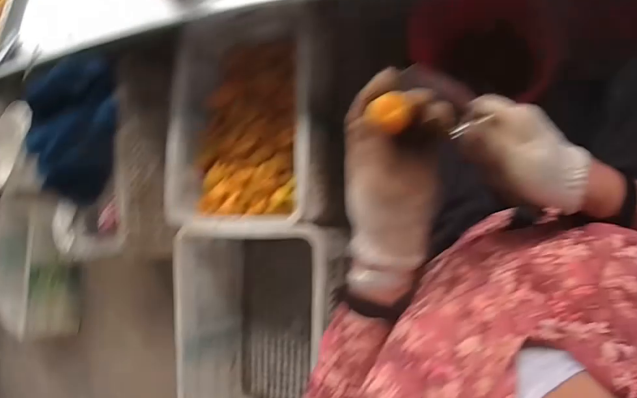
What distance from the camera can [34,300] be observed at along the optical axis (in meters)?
1.188

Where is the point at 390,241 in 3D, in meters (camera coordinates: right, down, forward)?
(0.062, 0.037, 0.340)

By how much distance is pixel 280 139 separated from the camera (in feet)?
2.850

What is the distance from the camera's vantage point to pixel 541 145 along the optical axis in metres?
0.281

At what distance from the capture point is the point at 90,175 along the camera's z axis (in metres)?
0.908

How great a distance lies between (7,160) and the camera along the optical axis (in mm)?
1111

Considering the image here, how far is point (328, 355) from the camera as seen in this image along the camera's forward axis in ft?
1.201

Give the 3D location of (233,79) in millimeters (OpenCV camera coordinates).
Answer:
(-222, -315, 1009)

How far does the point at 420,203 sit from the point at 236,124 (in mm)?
693

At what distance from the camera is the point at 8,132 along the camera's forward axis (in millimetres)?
1084

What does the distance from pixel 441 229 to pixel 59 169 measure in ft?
3.098

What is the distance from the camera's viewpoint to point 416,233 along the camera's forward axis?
13.44 inches

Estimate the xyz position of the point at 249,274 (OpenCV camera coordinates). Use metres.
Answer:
(-0.178, 0.201, 1.035)

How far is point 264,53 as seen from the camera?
3.158ft
